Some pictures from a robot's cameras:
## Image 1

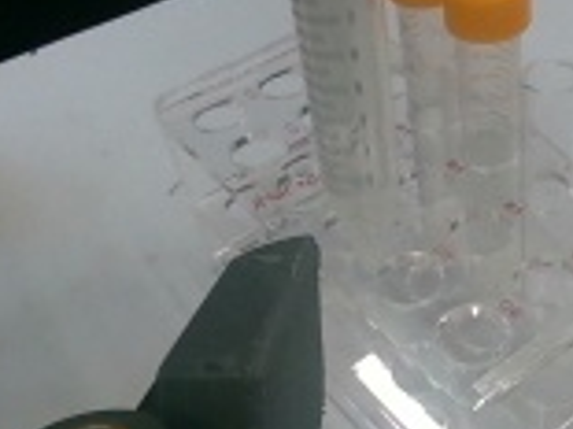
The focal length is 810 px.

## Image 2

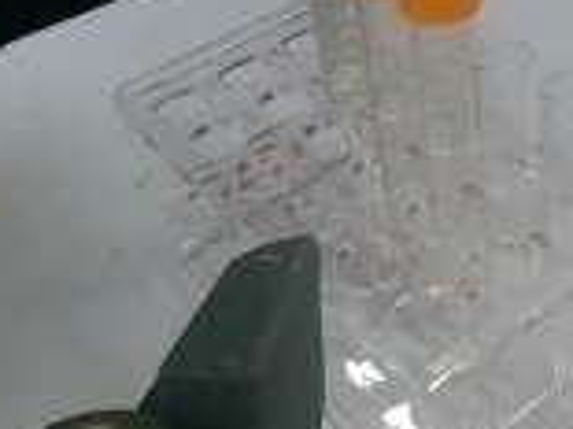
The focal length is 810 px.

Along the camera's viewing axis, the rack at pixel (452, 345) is one hundred seventy-three millimetres out.
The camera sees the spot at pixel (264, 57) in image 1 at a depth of two hundred eighty-one millimetres.
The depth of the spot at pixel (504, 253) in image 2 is one hundred ninety millimetres.
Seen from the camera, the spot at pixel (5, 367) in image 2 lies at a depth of two hundred ninety-five millimetres.
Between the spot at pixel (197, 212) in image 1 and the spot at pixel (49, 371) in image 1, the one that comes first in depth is the spot at pixel (49, 371) in image 1.
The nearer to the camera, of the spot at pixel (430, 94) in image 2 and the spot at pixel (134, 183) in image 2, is the spot at pixel (430, 94) in image 2.
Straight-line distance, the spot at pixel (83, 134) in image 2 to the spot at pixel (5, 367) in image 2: one hundred twenty-eight millimetres.
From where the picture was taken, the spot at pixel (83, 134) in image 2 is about three hundred eighty-eight millimetres away.
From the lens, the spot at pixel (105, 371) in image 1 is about two hundred eighty-eight millimetres away.
